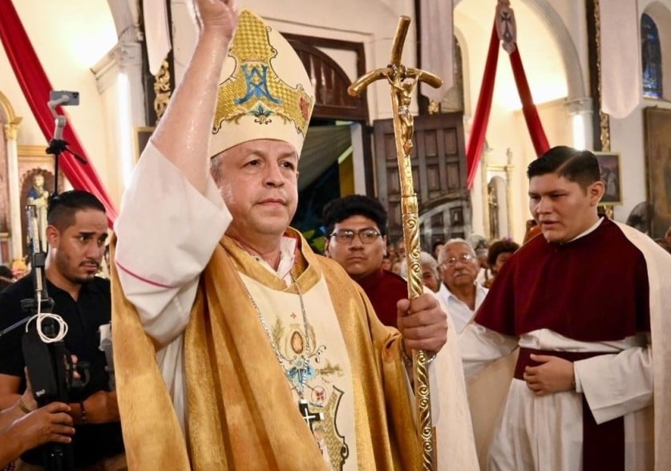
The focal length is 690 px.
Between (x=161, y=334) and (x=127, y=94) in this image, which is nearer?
(x=161, y=334)

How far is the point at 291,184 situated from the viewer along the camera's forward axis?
1.66 metres

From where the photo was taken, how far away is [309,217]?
10.7m

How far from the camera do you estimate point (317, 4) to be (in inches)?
356

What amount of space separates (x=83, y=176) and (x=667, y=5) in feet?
39.3

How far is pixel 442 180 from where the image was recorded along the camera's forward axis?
9.88m

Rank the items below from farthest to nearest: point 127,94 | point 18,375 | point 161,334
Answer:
point 127,94 → point 18,375 → point 161,334

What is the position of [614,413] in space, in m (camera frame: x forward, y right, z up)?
(2.70, 1.06, -0.68)

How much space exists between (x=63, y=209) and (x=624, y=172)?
1195cm

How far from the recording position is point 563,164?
2.81m

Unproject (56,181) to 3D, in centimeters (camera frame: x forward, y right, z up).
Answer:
(258, -105, 20)

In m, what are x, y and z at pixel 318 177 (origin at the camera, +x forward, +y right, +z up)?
(10.52, -0.26, 0.87)

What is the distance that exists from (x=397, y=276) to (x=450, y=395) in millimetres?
1028

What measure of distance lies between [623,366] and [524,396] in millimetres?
424

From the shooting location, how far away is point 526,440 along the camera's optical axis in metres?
2.88

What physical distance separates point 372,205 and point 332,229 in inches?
8.6

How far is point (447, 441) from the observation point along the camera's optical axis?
2.33m

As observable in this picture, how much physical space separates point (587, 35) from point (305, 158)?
574 centimetres

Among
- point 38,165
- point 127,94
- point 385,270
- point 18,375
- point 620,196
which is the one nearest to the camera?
point 18,375

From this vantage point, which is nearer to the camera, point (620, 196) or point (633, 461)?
point (633, 461)

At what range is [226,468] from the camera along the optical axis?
1.49 meters

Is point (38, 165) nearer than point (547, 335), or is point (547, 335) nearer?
point (547, 335)

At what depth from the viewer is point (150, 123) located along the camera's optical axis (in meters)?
7.79
